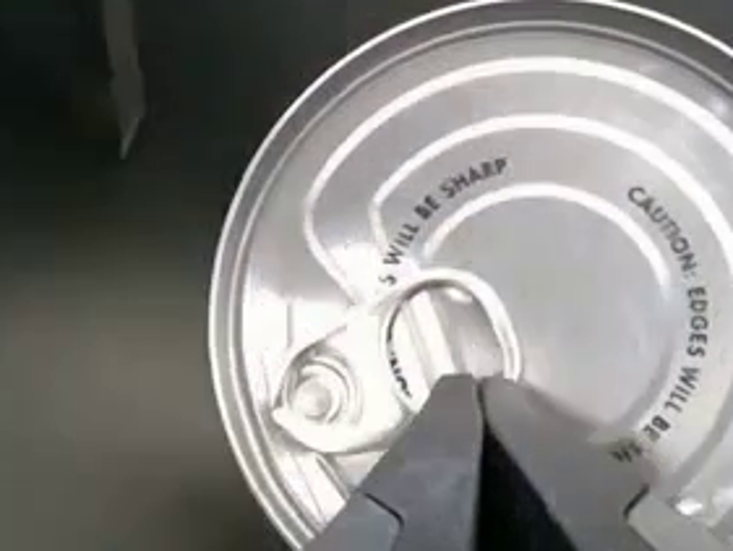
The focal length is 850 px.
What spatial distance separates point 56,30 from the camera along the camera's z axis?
15.2 centimetres

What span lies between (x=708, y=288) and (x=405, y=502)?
2.90 inches

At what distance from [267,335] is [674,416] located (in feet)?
0.20

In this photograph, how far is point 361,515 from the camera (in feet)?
0.23

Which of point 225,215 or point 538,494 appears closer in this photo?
point 538,494

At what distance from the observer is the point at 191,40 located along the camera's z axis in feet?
0.49

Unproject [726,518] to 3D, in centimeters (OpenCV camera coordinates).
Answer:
(5.2, 3.5, 12.0)

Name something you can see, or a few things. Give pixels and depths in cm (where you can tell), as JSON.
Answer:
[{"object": "pull ring", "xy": [455, 325]}, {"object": "flat silver-topped tin", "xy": [650, 325], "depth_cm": 12.5}]

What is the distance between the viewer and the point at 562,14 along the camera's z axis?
0.14 m

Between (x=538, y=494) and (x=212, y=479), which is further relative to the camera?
(x=212, y=479)

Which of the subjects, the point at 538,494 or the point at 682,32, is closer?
the point at 538,494

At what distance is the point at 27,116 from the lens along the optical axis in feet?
0.49

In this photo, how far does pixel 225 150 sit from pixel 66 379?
1.85 inches

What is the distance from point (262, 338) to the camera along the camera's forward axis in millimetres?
129

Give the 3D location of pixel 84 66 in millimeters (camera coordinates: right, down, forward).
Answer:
(-49, -37, 151)

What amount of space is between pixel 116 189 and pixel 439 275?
59 millimetres

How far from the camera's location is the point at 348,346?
0.13m

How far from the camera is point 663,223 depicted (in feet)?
0.42
